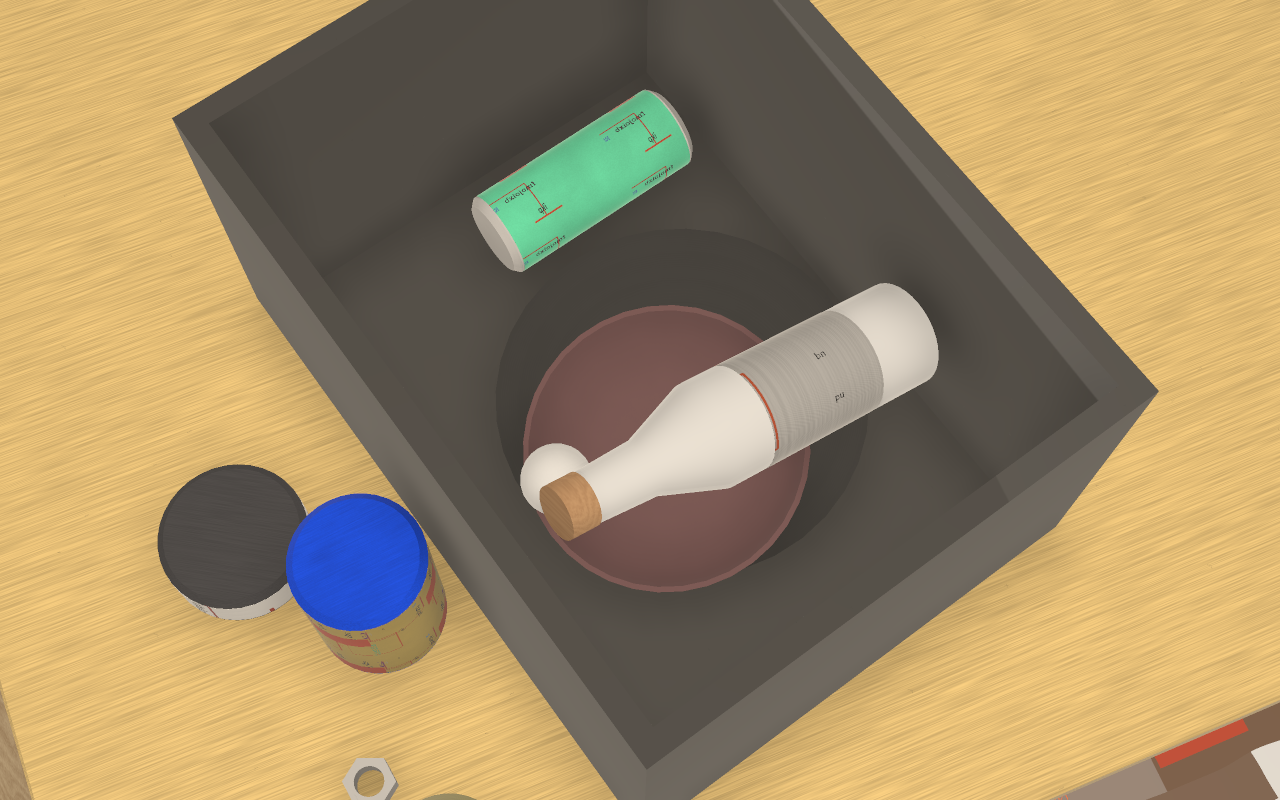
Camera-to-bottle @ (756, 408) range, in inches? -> 35.9 in
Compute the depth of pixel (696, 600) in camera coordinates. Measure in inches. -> 40.6 in
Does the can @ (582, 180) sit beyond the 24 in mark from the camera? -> yes
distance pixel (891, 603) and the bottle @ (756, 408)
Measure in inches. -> 4.9 in
